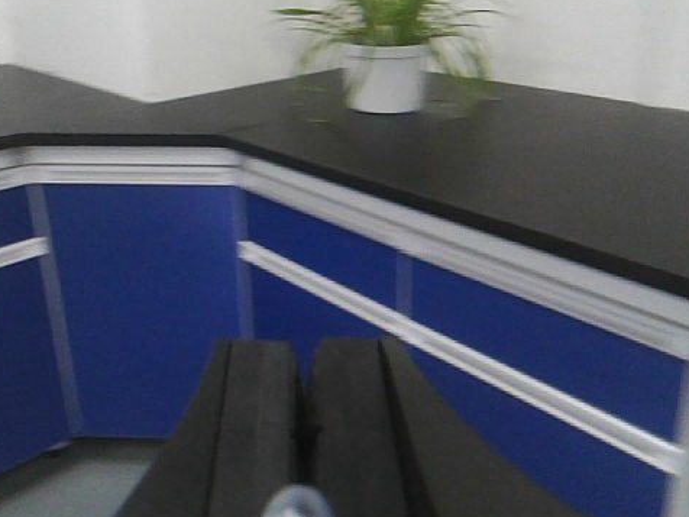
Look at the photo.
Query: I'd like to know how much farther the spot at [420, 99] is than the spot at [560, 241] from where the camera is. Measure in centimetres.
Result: 56.6
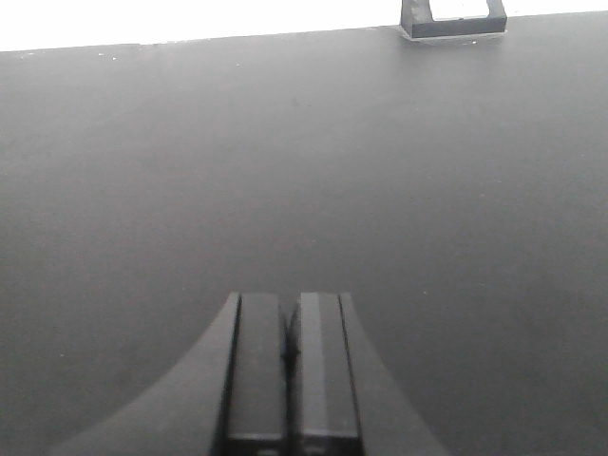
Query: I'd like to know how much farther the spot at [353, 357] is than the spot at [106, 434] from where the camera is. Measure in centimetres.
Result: 2.5
